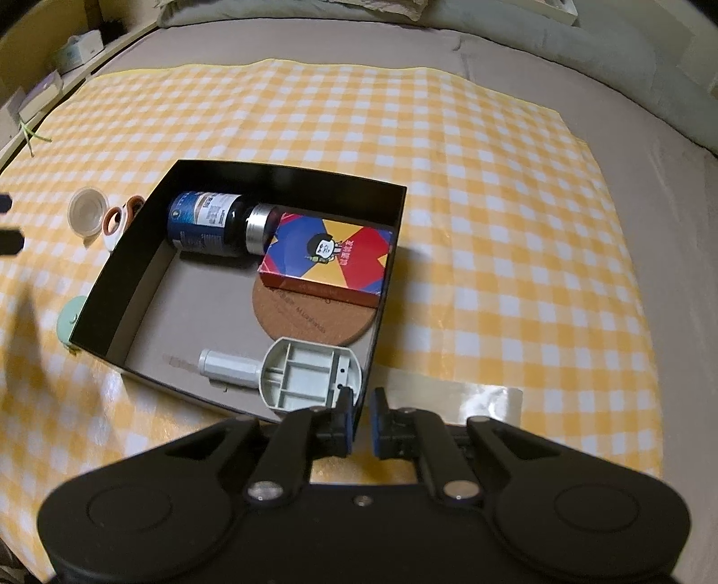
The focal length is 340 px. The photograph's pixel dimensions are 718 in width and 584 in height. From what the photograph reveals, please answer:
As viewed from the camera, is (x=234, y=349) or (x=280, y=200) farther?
(x=280, y=200)

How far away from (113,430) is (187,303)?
0.113m

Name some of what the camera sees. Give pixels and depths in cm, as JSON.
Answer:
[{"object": "box", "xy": [329, 254], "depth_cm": 21.6}, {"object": "bottle", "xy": [210, 224], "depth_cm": 20.7}]

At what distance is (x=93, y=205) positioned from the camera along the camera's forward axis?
24.6 centimetres

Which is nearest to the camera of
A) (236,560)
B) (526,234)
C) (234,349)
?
(236,560)

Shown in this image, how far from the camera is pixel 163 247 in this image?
0.227 metres

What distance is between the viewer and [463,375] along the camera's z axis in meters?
0.210

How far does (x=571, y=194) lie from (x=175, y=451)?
0.398 metres

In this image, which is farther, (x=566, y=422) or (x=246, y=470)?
(x=566, y=422)

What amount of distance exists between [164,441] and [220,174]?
199 mm

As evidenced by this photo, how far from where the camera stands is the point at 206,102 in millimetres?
359

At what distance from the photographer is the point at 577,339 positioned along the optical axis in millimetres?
225

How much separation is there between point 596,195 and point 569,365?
23.4 centimetres

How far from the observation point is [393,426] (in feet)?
0.320

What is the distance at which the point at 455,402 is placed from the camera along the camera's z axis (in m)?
0.200

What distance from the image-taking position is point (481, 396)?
0.200 metres

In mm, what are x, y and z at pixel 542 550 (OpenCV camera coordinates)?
(30, 40, 39)

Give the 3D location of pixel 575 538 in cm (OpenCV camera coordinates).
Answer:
(3.7, 4.0, 4.0)
